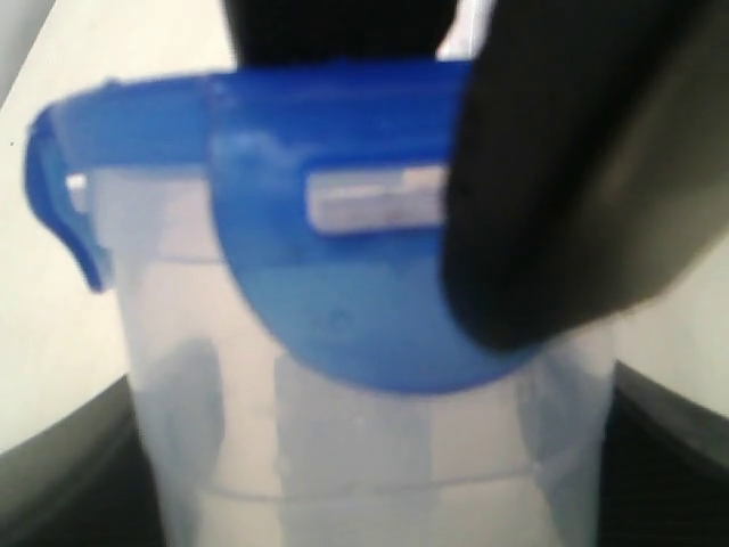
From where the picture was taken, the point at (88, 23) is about 17.4 inches away.
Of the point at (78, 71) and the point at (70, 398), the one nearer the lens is the point at (70, 398).
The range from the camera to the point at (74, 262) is 13.2 inches.
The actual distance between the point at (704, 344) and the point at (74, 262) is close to 12.8 inches.
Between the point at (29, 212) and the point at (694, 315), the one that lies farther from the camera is the point at (29, 212).
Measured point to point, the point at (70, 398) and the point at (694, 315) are 11.5 inches apart.
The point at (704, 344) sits 8.3 inches from the camera.
